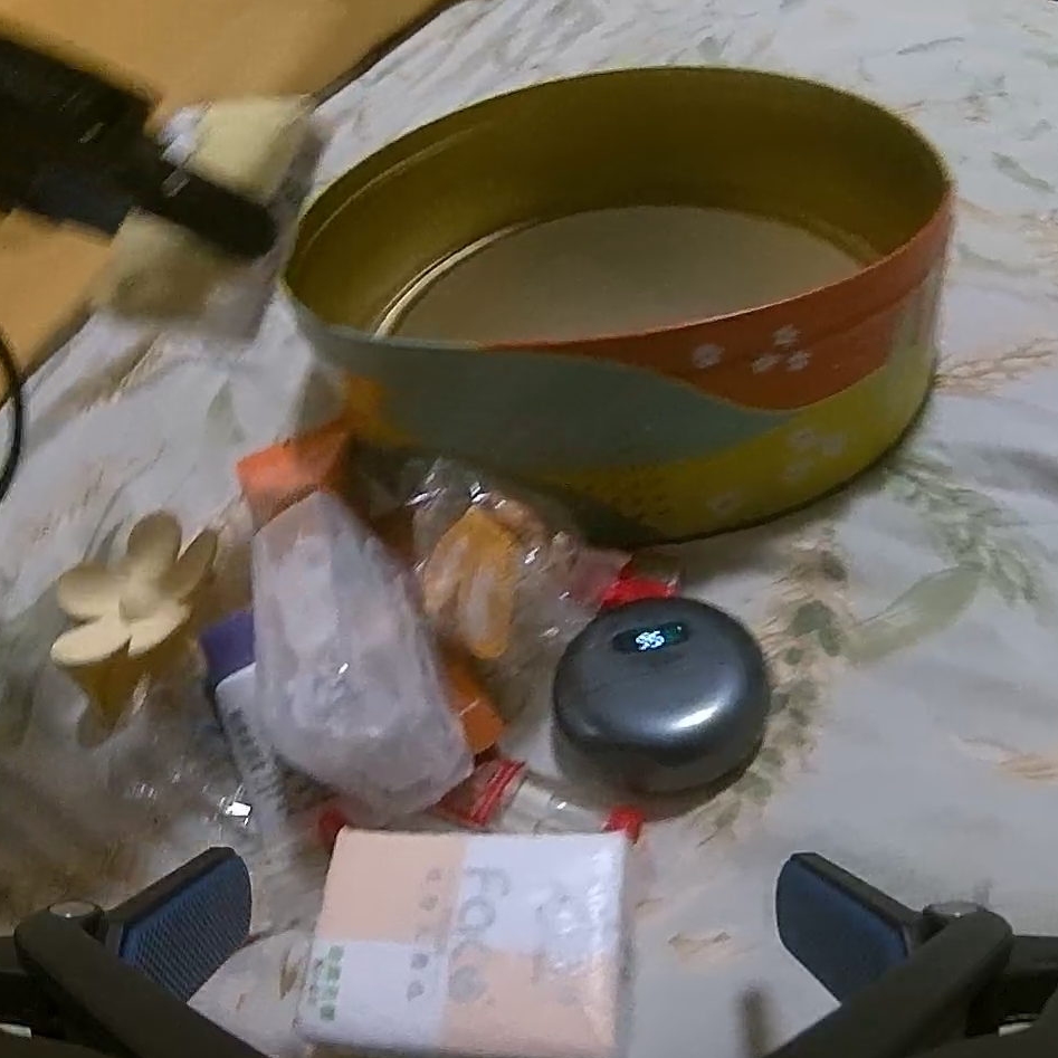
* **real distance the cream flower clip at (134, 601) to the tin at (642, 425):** 17.6 cm
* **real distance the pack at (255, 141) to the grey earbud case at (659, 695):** 18.5 cm
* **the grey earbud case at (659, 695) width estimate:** 5.8 cm
